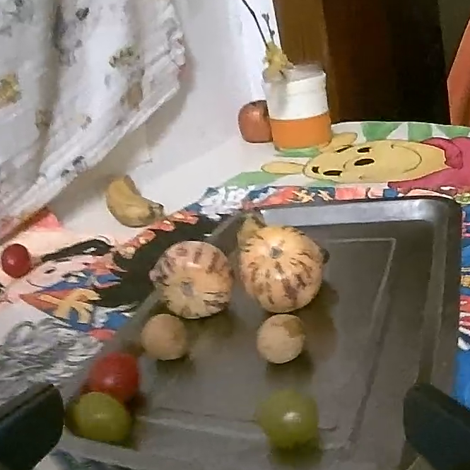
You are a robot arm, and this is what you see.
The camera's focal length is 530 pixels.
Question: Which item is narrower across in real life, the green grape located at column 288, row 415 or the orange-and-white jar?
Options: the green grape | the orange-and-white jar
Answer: the green grape

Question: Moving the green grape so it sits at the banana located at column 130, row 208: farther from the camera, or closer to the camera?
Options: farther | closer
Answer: farther

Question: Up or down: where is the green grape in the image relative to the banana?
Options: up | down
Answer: down

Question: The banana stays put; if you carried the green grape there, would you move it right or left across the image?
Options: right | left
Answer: left

